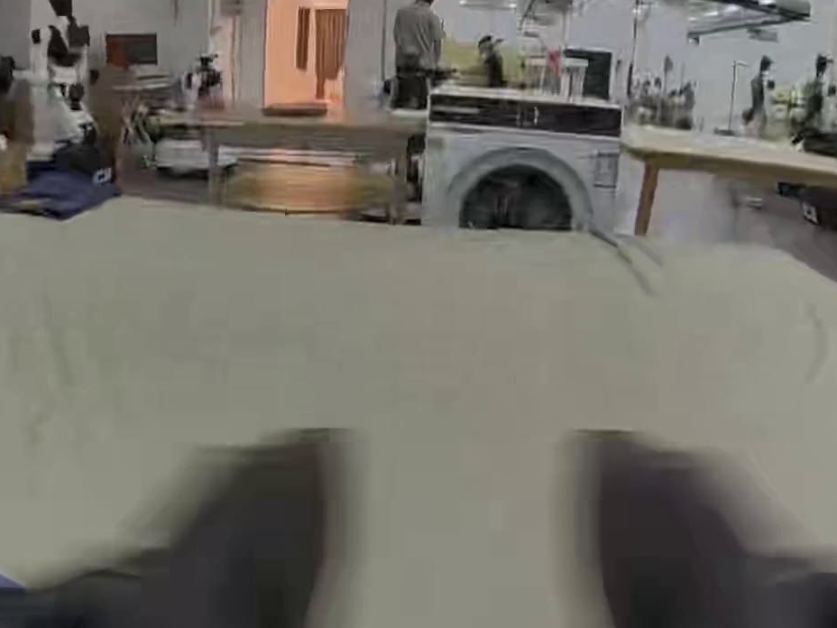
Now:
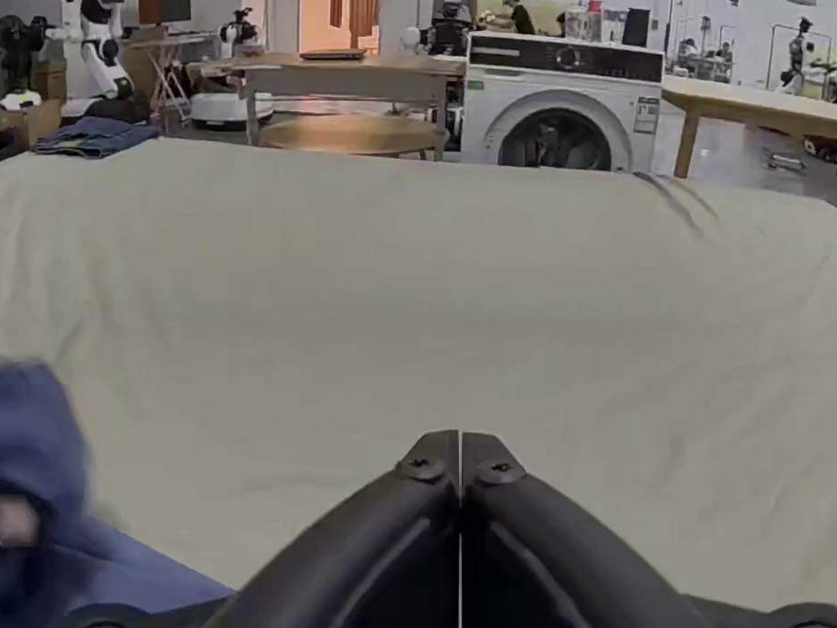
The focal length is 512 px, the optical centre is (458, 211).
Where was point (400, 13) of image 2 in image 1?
[365, 58]
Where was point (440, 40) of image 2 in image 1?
[403, 91]
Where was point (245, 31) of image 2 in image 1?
[210, 78]
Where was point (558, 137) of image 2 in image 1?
[520, 189]
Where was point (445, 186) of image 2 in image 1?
[404, 253]
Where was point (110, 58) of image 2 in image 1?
[76, 102]
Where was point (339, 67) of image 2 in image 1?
[302, 123]
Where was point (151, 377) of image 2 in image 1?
[116, 466]
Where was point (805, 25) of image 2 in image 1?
[766, 63]
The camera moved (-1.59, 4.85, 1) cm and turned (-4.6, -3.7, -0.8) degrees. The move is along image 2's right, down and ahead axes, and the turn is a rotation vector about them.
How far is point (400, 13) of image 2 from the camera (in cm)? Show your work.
Same point in image 1: (365, 58)
Lens distortion: too large to triangulate
Depth ≈ 619.0 cm
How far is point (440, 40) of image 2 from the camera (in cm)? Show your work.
Same point in image 1: (403, 91)
Lens distortion: small
With the camera's turn undone = (403, 91) rotated by (4.6, 3.7, 0.8) degrees = (437, 47)
Parallax in y = 47 − 40 = 7 px, too small to triangulate
Depth ≈ 283.3 cm
